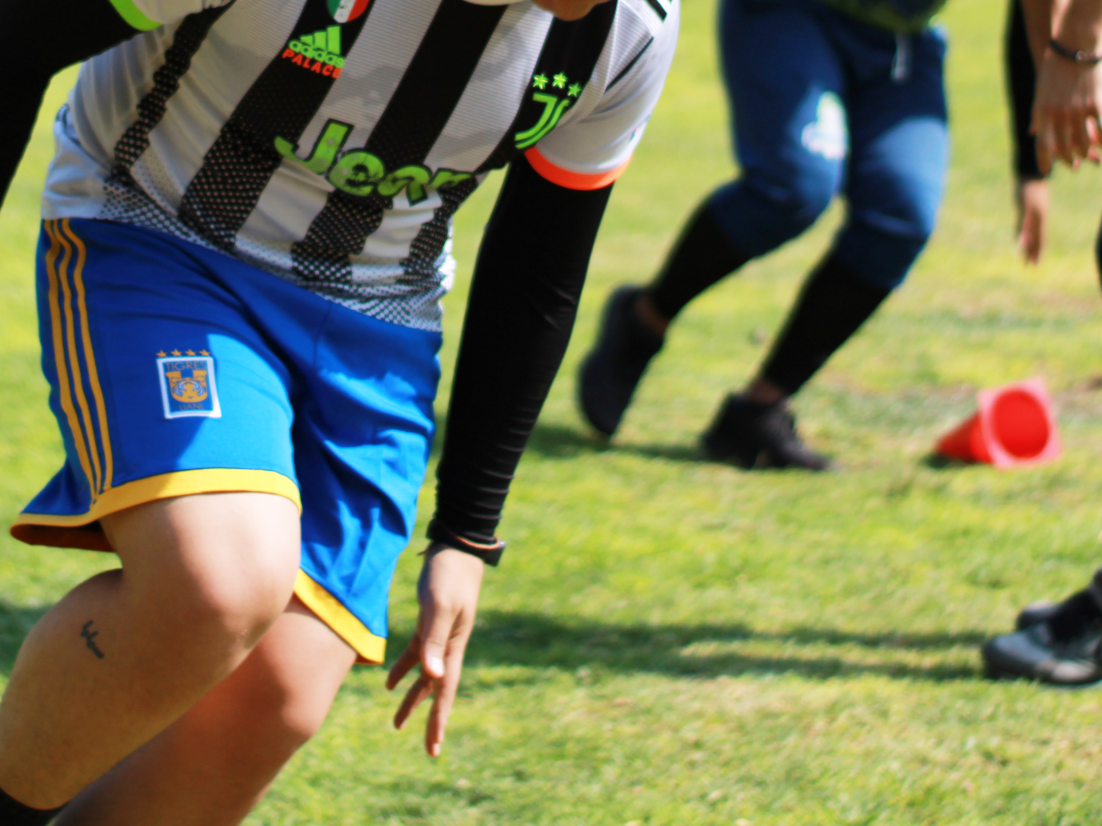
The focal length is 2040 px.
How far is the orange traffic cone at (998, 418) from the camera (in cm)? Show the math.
Opposite edges: (933, 450), (1061, 450)
Real size ≈ 30.7 cm
Size in pixels = 1061 - 933 = 128 px
Distance from the camera = focal length × real size / size in pixels = 2040 × 30.7 / 128 = 489.3 cm
